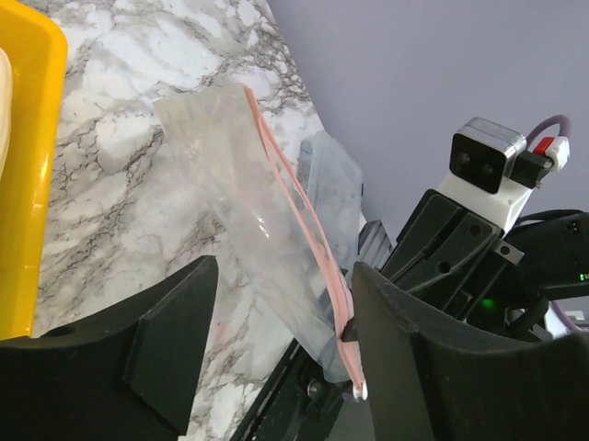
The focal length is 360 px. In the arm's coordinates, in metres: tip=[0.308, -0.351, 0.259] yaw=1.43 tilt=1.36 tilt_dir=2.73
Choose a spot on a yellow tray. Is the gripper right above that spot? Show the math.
Yellow tray: pixel (33, 43)
Spot straight below the gripper: (60, 313)
Error right in the image ≈ -0.077 m
Error up in the image ≈ 0.186 m
Image right, in the arm's axes = (cos(yaw), sin(yaw)) = (cos(1.43), sin(1.43)) = (0.140, 0.990)
Image up, in the arm's axes = (-sin(yaw), cos(yaw)) = (-0.990, 0.140)
Move = error right × image right + error up × image up = -0.077 × (0.140, 0.990) + 0.186 × (-0.990, 0.140) = (-0.195, -0.050) m
New position = tip + move = (0.308, -0.351) + (-0.195, -0.050) = (0.113, -0.401) m
Length of the move = √((-0.195)² + (-0.050)²) = 0.201 m
Lined up (within 0.02 m)? 0.201 ≥ 0.02, so no
